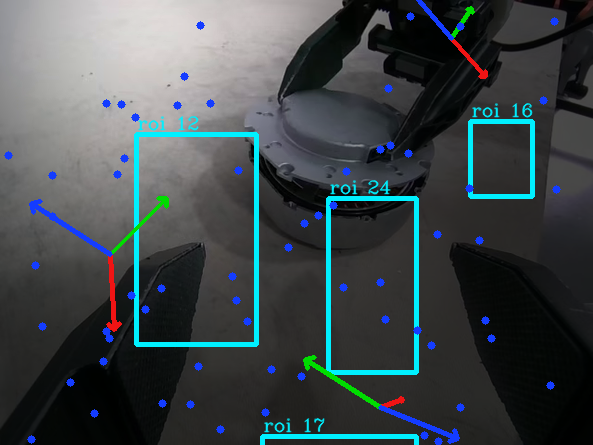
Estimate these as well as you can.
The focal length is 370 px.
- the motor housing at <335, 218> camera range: 16.8 cm
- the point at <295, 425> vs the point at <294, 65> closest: the point at <295, 425>
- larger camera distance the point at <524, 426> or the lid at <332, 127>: the lid at <332, 127>
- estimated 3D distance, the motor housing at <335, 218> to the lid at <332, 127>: 4.4 cm
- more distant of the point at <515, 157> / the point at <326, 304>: the point at <515, 157>
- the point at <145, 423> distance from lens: 6.6 cm
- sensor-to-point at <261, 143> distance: 17.7 cm
